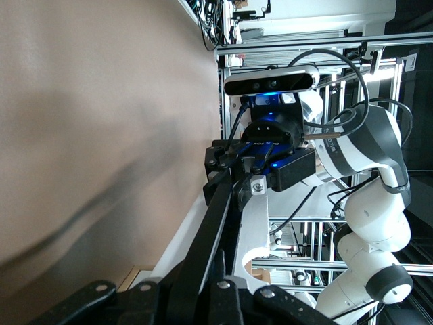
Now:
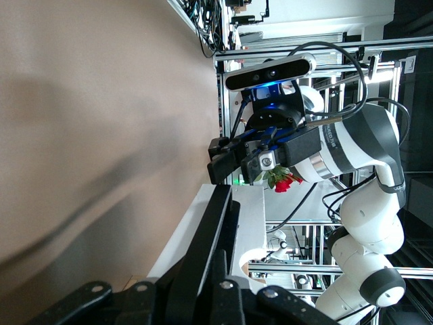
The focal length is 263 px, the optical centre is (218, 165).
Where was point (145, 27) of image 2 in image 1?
[148, 14]
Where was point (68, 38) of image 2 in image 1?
[71, 18]
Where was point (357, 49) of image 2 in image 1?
[360, 44]
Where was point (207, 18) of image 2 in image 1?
[209, 11]
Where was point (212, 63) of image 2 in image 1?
[213, 56]
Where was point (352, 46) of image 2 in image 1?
[354, 41]
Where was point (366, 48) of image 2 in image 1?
[369, 43]
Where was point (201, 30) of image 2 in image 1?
[203, 23]
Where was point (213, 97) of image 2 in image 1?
[214, 92]
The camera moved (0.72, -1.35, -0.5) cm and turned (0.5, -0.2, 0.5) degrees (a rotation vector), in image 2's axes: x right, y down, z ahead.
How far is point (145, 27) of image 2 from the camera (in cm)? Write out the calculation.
Match in image 1: (148, 14)
Lens distortion: small
With the camera's turn undone = (148, 14) rotated by (-0.5, 0.2, -0.5) degrees = (148, 18)
Disparity in y = 18 - 27 = -9 px, too small to triangulate
Depth by eye ≈ 47.9 cm
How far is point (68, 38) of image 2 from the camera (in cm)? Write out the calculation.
Match in image 1: (71, 18)
Lens distortion: small
With the camera's turn undone = (71, 18) rotated by (-0.5, 0.2, -0.5) degrees = (72, 23)
Disparity in y = 23 - 38 = -15 px
Pixels from centre = 23 - 165 = -142 px
Depth = (focal length * move down - pixels from centre * move ahead) / disparity = (263 * (-1.35) - (-142) * (-0.5)) / (-15) = (-355.05 - 71) / (-15) = -426.05 / (-15) = 28.4 cm
